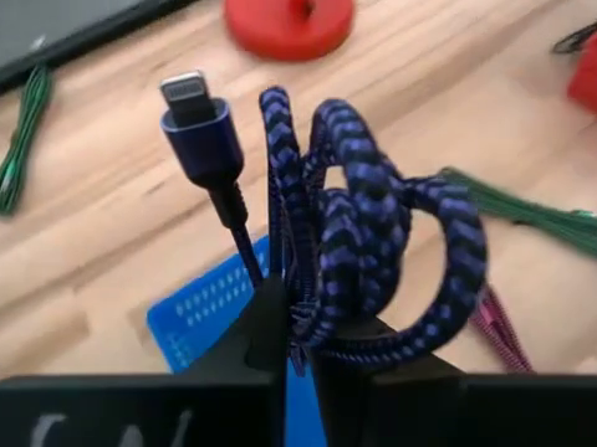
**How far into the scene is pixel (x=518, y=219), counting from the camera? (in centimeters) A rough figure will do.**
approx. 37 cm

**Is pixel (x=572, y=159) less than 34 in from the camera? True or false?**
true

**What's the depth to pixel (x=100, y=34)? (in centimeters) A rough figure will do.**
approx. 43 cm

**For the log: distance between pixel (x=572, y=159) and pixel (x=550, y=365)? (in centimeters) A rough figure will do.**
approx. 20 cm

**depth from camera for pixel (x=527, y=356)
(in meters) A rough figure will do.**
approx. 0.33 m

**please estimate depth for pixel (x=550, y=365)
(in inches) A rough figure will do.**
approx. 13 in

